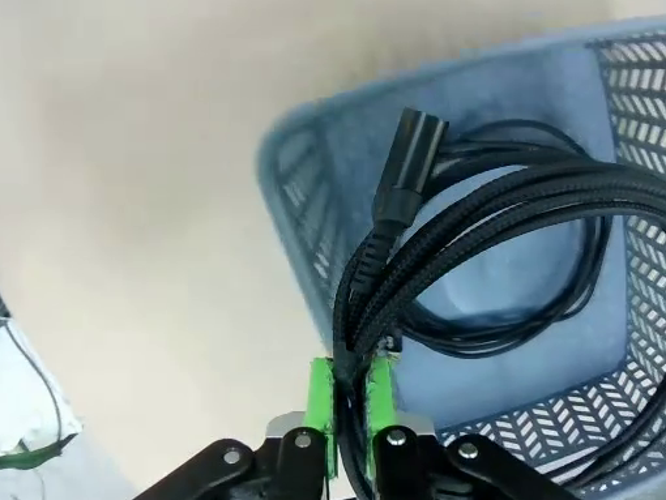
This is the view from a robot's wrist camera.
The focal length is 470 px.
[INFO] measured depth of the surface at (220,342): 35.5 centimeters
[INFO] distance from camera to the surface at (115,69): 27.7 centimeters
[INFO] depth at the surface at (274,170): 17.8 centimeters
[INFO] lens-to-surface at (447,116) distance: 28.3 centimeters
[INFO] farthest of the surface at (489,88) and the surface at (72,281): The surface at (72,281)
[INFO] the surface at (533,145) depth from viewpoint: 27.8 centimeters
